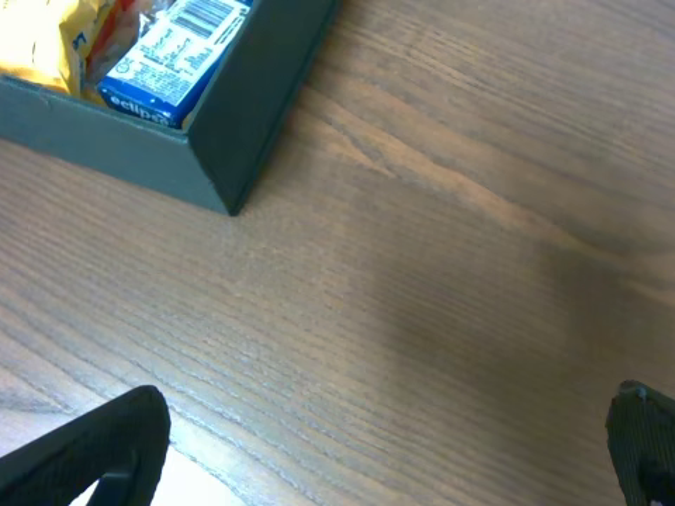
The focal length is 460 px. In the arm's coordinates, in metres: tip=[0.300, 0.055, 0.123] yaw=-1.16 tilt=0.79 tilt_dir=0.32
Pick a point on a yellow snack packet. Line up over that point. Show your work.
Yellow snack packet: at (27, 40)
Spot straight below the gripper: (359, 419)
Offset right in the picture: about -0.143 m
Offset up in the picture: about 0.146 m
Picture right, in the arm's axes = (cos(yaw), sin(yaw)) = (cos(-1.16), sin(-1.16)) = (0.399, -0.917)
Picture up, in the arm's axes = (-sin(yaw), cos(yaw)) = (0.917, 0.399)
Move = offset right * picture right + offset up * picture up = -0.143 * (0.399, -0.917) + 0.146 * (0.917, 0.399) = (0.077, 0.189) m
New position = tip + move = (0.300, 0.055) + (0.077, 0.189) = (0.377, 0.244) m
Length of the move = sqrt(0.077^2 + 0.189^2) = 0.204 m
Lined up to begin with (within 0.02 m)? 0.204 >= 0.02, so no
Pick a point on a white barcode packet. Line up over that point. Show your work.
White barcode packet: at (152, 86)
Spot straight below the gripper: (359, 419)
Offset right in the picture: about -0.094 m
Offset up in the picture: about 0.133 m
Picture right, in the arm's axes = (cos(yaw), sin(yaw)) = (cos(-1.16), sin(-1.16)) = (0.399, -0.917)
Picture up, in the arm's axes = (-sin(yaw), cos(yaw)) = (0.917, 0.399)
Move = offset right * picture right + offset up * picture up = -0.094 * (0.399, -0.917) + 0.133 * (0.917, 0.399) = (0.084, 0.139) m
New position = tip + move = (0.300, 0.055) + (0.084, 0.139) = (0.384, 0.194) m
Length of the move = sqrt(0.084^2 + 0.139^2) = 0.162 m
Lined up to begin with (within 0.02 m)? 0.162 >= 0.02, so no
